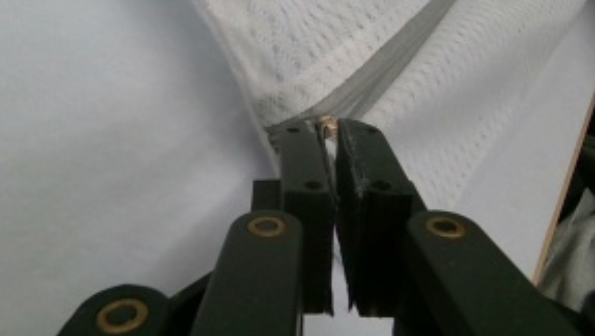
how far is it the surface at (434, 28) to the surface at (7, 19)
Going straight from the surface at (434, 28) to the surface at (7, 19) covers 17.9 cm.
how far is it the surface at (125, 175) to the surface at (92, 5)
Going straight from the surface at (125, 175) to the surface at (92, 5) covers 4.8 cm.
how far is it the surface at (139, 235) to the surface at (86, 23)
Going straight from the surface at (139, 235) to the surface at (86, 23) covers 5.9 cm.
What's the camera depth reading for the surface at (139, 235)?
The surface at (139, 235) sits 11.7 cm from the camera.
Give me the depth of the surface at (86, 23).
The surface at (86, 23) has a depth from the camera of 11.9 cm.
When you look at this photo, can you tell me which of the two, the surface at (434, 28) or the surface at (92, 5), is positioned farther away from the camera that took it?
Between the surface at (434, 28) and the surface at (92, 5), the object deeper in the scene is the surface at (434, 28).
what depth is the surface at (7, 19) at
The camera is separated from the surface at (7, 19) by 10.7 cm.
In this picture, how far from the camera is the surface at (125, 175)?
The estimated depth of the surface at (125, 175) from the camera is 11.8 cm.
